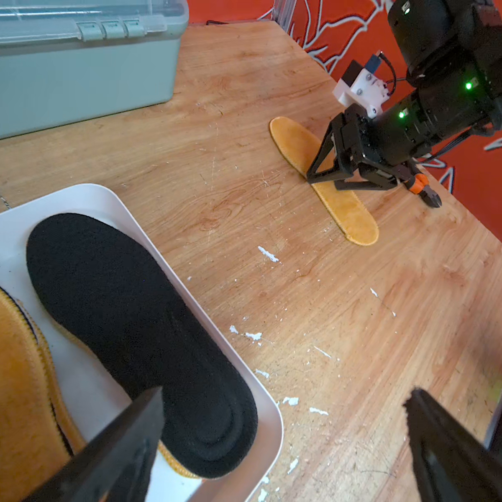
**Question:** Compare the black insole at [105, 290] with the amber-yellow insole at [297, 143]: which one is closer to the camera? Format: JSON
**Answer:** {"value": "black insole"}

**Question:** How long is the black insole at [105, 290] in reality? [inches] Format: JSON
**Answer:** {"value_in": 9.3}

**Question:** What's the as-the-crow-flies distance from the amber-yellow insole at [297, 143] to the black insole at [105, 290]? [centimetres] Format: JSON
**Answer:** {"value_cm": 31.9}

